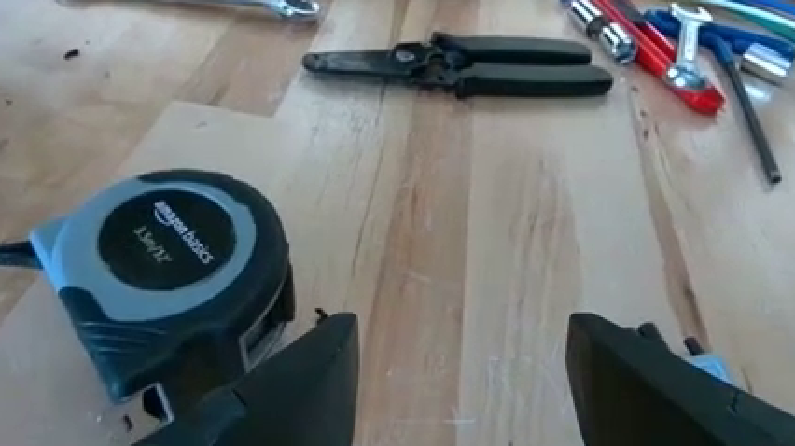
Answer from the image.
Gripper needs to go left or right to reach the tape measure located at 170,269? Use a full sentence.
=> From the hand's current position, the tape measure located at 170,269 is to the left.
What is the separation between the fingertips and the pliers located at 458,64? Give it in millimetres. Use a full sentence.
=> Right now, the pliers located at 458,64 is 224 mm from the gripper tips.
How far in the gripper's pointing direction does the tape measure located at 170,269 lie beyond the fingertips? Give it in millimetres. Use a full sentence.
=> In the gripper's forward direction, the gap from the tips to the tape measure located at 170,269 measures 42 mm.
